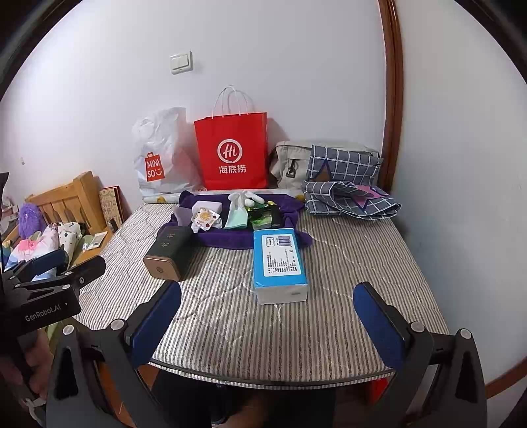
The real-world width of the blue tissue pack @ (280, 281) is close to 9cm.
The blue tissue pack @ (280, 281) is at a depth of 32cm.
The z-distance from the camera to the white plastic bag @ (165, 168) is 61cm.
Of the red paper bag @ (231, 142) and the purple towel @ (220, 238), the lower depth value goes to the purple towel.
